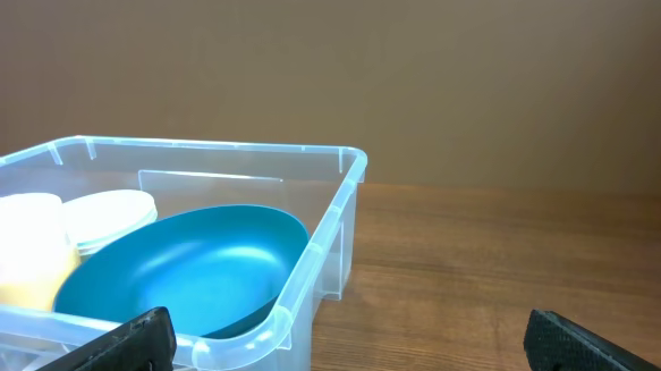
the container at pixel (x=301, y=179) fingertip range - 32 cm.
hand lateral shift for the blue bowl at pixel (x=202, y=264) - 17 cm left.
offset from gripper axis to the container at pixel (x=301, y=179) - 7 cm left; 9 cm down.
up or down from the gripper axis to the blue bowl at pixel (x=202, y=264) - Down.
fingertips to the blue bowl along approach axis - 24 cm.
